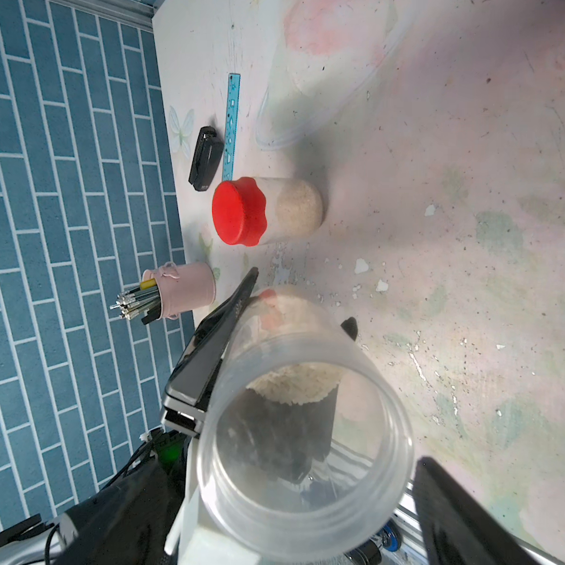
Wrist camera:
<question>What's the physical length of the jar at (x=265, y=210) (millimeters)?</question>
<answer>137</answer>
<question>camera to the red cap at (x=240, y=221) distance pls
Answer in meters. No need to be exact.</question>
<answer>0.34</answer>
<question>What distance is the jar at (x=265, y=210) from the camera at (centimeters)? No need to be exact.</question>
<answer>35</answer>
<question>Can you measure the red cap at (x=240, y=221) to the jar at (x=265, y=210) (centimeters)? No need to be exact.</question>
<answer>3</answer>
